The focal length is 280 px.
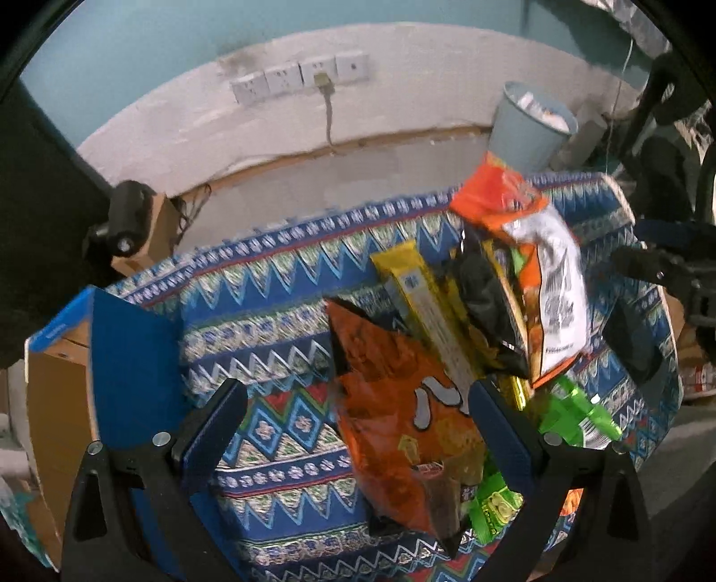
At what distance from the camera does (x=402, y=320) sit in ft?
0.775

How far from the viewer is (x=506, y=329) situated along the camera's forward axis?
155 millimetres

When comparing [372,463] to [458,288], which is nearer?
[372,463]

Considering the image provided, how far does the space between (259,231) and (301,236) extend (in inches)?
1.68

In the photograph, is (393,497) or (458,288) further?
(458,288)

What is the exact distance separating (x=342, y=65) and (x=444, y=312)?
655mm

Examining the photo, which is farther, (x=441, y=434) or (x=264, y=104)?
(x=264, y=104)

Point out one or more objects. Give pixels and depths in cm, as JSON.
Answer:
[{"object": "black bag", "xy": [483, 287], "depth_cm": 16.2}, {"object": "white-backed bag", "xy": [557, 296], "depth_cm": 16.4}, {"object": "green bag", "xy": [577, 417], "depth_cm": 13.2}, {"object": "patterned cloth", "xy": [278, 309], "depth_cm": 23.5}, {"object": "orange-red bag", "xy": [497, 197], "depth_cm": 22.0}, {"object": "blue cardboard box", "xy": [125, 358], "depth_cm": 15.1}]

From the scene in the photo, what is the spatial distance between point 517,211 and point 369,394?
0.204 meters

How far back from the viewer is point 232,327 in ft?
0.738

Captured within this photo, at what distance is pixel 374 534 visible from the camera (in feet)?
0.554

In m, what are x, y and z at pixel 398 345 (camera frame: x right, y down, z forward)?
(0.023, 0.023, 0.147)

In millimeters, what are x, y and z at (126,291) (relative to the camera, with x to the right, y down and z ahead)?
(-280, -13, 248)

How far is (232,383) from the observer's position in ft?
0.316

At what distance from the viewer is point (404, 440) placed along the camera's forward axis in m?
0.127

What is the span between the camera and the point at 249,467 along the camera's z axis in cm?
18.8

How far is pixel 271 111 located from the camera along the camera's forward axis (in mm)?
570

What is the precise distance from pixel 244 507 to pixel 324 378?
5.62 inches
